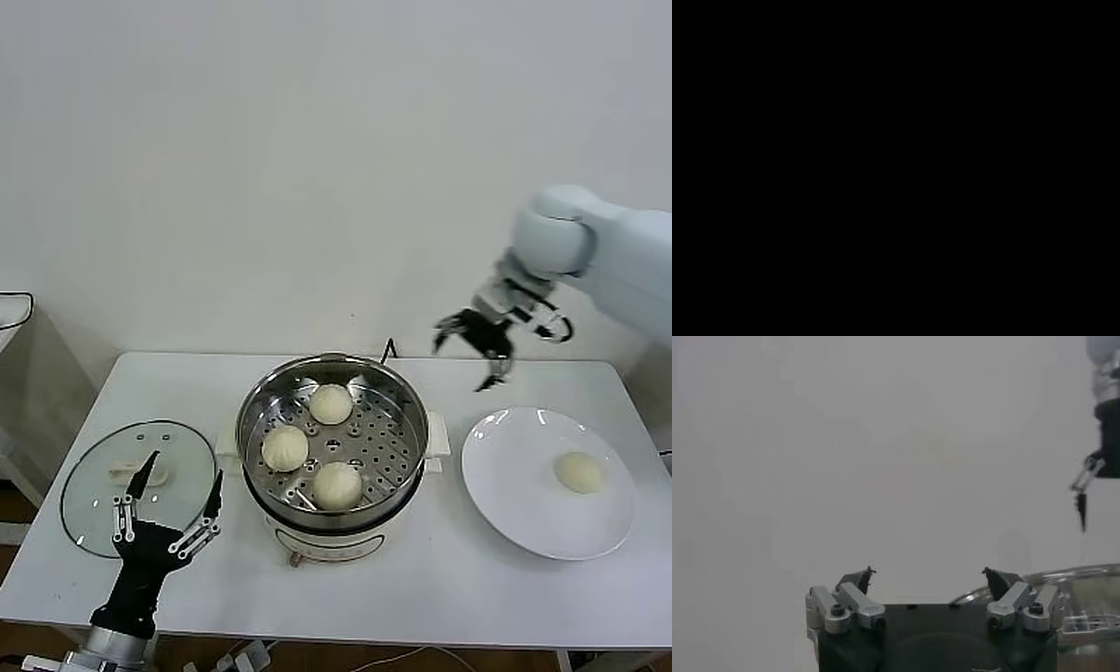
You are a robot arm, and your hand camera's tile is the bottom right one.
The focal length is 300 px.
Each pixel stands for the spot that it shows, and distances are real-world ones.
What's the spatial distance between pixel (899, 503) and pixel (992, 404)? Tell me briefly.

It's about 33.3 centimeters.

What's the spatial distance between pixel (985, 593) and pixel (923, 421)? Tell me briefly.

It's about 42.5 centimeters.

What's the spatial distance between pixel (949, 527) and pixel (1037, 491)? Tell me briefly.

It's about 23.2 centimeters.

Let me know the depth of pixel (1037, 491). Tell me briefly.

About 70.1 centimeters.

